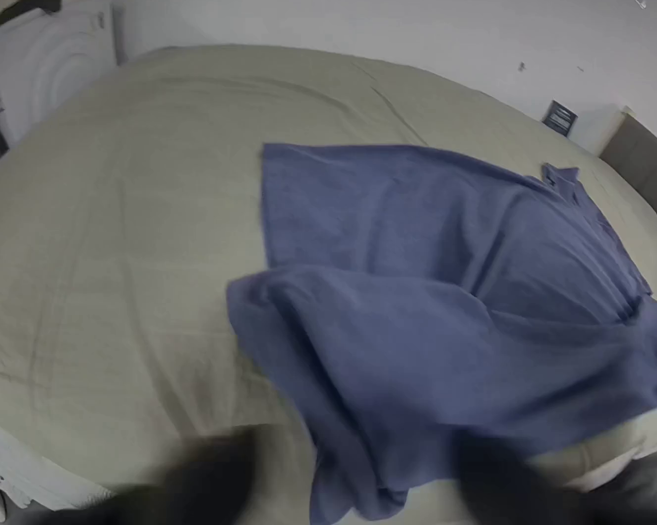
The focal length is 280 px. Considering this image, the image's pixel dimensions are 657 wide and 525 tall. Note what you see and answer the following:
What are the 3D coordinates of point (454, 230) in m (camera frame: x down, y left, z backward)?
(-0.035, -0.125, -0.263)

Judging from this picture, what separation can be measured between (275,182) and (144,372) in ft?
0.66

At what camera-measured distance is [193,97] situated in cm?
40.2

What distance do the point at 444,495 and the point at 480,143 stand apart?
1.707ft

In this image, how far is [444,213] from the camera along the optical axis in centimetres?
27.7

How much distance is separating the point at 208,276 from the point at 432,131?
0.41 m

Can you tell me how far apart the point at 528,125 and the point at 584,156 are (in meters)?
0.32

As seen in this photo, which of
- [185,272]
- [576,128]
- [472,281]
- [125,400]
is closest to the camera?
[125,400]

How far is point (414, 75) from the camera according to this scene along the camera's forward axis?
75.2 centimetres

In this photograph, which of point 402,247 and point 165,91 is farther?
point 165,91

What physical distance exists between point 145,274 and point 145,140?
0.23 m

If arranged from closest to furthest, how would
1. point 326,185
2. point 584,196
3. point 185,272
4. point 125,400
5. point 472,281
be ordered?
point 125,400 < point 185,272 < point 472,281 < point 326,185 < point 584,196

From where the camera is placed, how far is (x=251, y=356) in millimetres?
162

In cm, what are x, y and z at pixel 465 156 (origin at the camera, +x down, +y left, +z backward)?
(-15.7, -19.0, -35.6)

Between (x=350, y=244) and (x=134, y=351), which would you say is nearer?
(x=134, y=351)

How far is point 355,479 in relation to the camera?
12.4 centimetres

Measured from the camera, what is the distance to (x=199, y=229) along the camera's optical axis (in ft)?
0.73

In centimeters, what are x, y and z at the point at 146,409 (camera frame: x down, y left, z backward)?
(8.4, 11.5, -13.5)

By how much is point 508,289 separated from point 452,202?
0.12m

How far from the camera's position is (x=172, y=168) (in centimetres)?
27.1

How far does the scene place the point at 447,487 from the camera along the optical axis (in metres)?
0.13

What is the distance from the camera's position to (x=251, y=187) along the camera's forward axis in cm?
26.0

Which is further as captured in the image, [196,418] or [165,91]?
[165,91]
